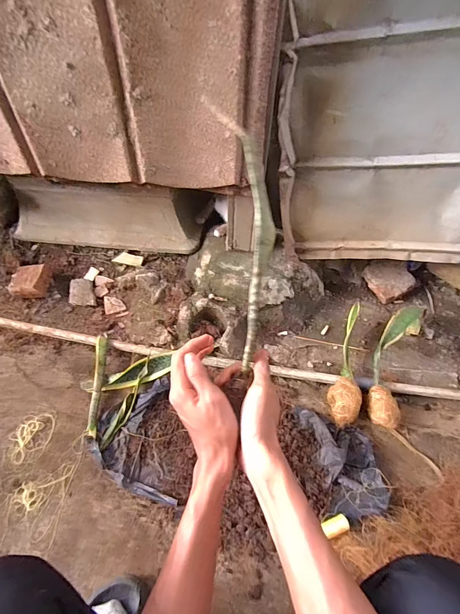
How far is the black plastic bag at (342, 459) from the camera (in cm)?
67.8
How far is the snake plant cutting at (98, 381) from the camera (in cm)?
74.3
